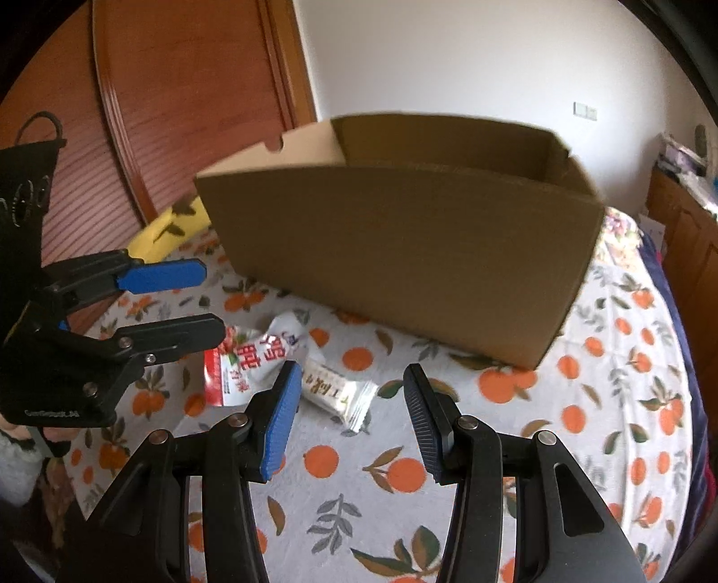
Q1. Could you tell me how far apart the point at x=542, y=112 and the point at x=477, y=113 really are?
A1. 44.7 cm

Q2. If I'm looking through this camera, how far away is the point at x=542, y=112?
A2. 109.8 cm

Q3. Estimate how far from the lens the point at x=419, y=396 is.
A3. 9.3 cm

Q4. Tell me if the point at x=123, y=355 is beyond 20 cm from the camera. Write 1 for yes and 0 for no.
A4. 0

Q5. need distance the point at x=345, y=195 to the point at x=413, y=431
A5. 13.7 cm

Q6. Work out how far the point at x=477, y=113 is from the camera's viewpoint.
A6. 133.8 cm

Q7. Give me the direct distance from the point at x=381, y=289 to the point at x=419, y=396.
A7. 9.5 cm

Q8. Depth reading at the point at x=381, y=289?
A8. 17.9 cm

